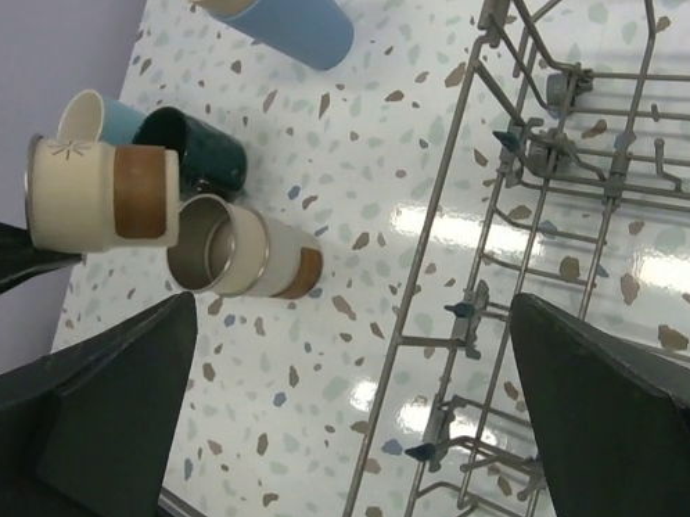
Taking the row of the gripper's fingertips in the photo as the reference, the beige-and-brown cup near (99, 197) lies above it.
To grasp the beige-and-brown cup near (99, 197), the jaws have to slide left.
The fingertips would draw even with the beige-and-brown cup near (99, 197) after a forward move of 14.3 cm.
